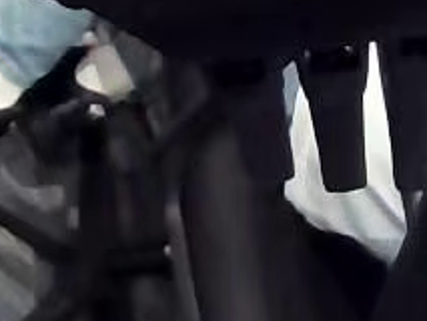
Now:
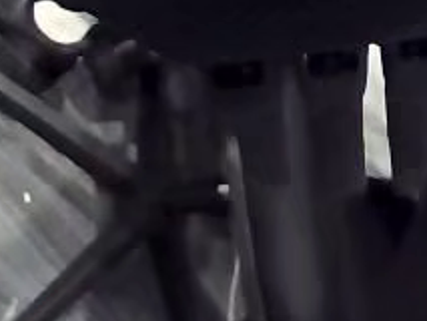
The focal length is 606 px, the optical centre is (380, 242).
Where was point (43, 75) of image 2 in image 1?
out of view
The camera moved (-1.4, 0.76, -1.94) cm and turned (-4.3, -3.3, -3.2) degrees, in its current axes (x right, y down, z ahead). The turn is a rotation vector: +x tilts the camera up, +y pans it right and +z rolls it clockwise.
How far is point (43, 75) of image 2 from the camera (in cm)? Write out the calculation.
Same point in image 1: out of view, so can't triangulate
Estimated depth ~ 74.4 cm
